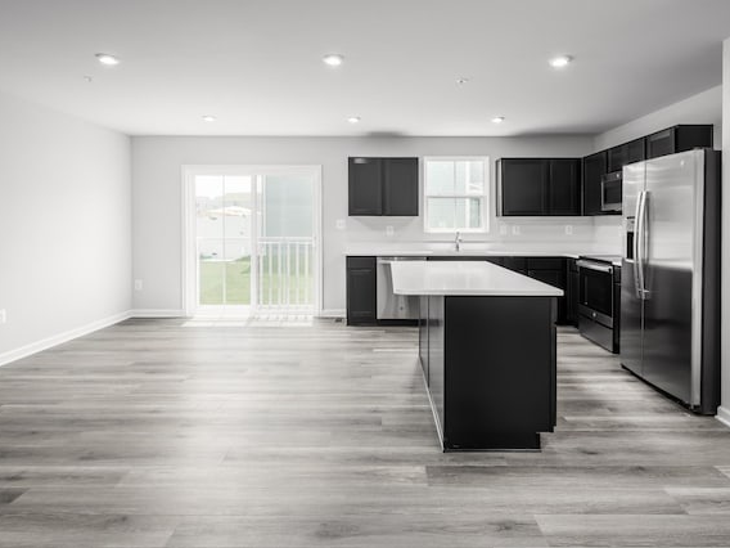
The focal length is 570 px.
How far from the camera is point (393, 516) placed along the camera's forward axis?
7.13 feet

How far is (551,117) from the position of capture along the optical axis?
594 centimetres

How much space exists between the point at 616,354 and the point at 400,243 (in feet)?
10.1

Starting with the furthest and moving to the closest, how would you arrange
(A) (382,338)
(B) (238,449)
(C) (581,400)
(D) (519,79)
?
(A) (382,338) > (D) (519,79) > (C) (581,400) > (B) (238,449)

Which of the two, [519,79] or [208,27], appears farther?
[519,79]

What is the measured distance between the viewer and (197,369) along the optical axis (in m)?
4.60

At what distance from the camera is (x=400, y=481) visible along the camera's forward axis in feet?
8.16

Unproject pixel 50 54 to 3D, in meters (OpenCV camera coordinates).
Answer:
(-2.13, -1.48, 3.90)

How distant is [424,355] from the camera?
416cm

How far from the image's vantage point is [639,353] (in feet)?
13.3

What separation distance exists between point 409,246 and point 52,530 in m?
5.52

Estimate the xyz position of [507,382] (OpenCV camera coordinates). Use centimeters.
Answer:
(72, 55, 283)

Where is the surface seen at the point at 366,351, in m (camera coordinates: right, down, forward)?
(0.02, 0.72, 5.25)

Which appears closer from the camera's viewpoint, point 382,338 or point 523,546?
point 523,546

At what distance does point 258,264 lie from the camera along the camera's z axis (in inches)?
292

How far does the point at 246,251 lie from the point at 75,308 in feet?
7.01

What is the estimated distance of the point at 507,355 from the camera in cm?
282

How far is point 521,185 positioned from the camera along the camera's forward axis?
6.87 meters

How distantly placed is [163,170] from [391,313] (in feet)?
11.3

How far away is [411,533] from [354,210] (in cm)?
523

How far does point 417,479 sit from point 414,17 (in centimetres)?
244

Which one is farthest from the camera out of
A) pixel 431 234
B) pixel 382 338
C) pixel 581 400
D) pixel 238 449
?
pixel 431 234
